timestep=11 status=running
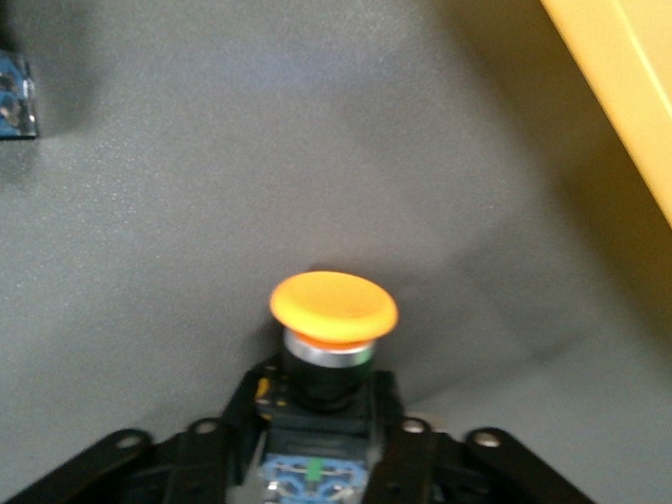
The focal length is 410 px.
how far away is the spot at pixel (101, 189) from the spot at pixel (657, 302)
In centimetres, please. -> 20.7 cm
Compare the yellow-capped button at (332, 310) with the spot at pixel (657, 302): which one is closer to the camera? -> The yellow-capped button at (332, 310)
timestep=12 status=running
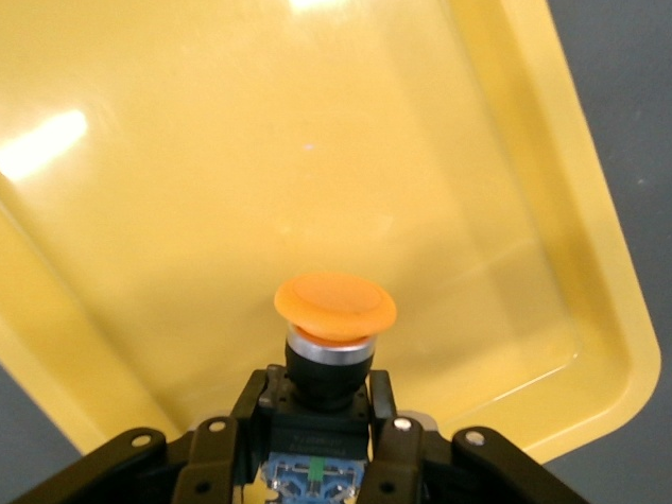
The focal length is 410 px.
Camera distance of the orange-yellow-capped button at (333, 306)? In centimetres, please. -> 13.7 cm
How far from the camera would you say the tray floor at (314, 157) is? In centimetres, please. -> 19.0 cm
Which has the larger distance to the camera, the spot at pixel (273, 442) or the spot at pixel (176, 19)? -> The spot at pixel (176, 19)
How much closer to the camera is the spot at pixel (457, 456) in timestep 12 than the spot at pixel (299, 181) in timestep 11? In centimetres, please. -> 3.2 cm
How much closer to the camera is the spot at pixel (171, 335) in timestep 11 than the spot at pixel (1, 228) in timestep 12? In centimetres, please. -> 3.4 cm
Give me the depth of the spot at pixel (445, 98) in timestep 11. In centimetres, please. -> 13.3 cm
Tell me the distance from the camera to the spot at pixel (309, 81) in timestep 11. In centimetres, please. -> 13.0 cm
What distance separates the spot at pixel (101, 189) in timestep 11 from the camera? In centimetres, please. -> 13.5 cm
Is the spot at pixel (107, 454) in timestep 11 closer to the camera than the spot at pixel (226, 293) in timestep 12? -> Yes
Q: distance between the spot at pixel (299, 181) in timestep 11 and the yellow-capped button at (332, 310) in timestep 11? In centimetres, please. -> 4.4 cm
